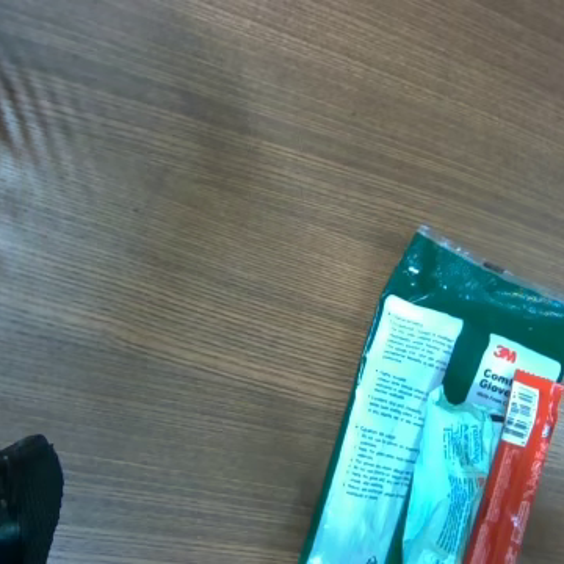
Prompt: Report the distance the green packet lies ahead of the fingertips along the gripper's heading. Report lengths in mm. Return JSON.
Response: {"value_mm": 202}

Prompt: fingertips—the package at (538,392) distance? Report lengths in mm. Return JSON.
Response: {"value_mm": 260}

